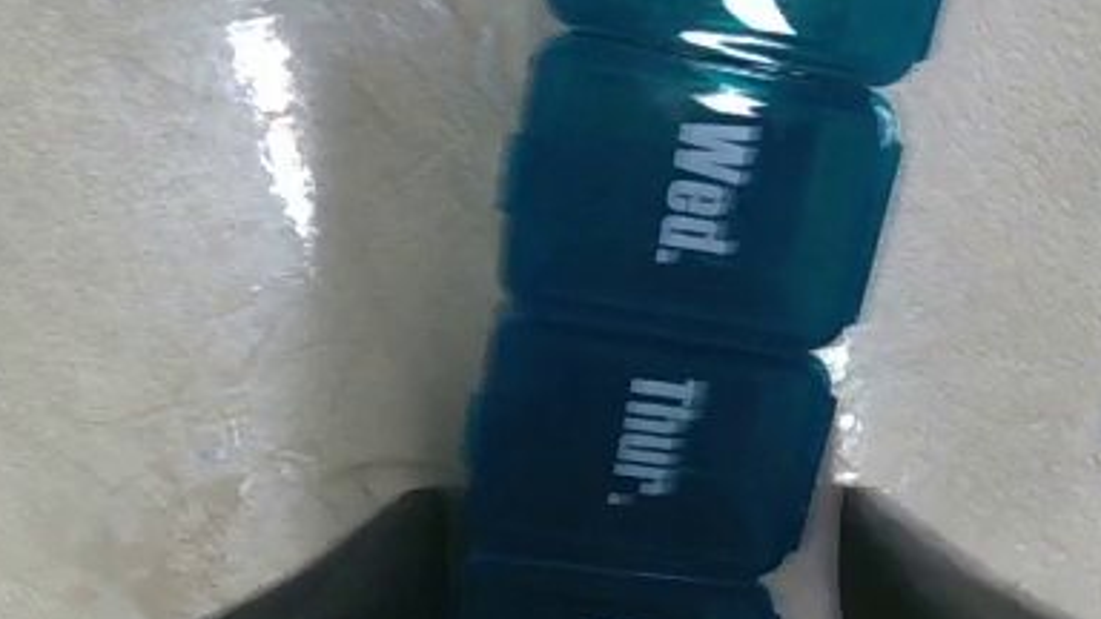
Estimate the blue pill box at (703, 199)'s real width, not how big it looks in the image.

around 2.7 cm

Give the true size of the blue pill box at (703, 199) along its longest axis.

around 3.9 cm

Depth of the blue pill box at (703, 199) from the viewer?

around 11.5 cm

